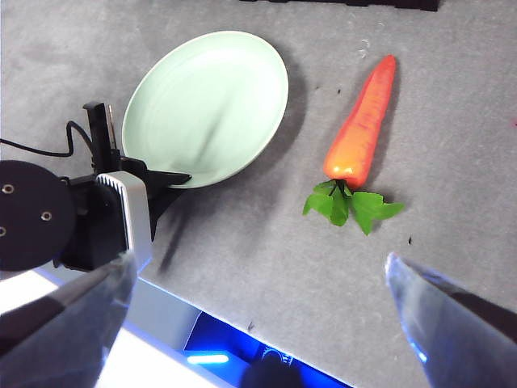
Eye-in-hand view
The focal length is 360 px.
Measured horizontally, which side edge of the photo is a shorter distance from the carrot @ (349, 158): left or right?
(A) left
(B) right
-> (B)
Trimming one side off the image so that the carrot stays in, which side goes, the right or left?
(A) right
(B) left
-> (B)
